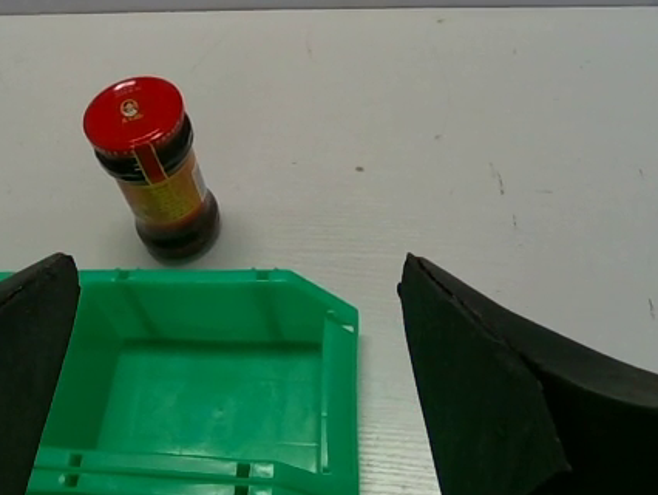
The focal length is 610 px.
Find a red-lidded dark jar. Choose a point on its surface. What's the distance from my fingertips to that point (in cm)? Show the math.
Where the fingertips would meet: at (237, 271), depth ≈ 14.9 cm
Red-lidded dark jar: at (136, 124), depth ≈ 37.9 cm
Forward = object depth − fingertip depth = 37.9 − 14.9 = 23.0 cm
Right of the fingertips ≈ -7.3 cm
Down from the fingertips ≈ -6.6 cm
Distance = √(forward² + right² + down²) = √(23.0² + (-7.3)² + (-6.6)²) = 25.0 cm
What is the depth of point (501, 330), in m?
0.097
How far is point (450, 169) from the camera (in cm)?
49.2
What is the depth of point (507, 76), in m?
0.545
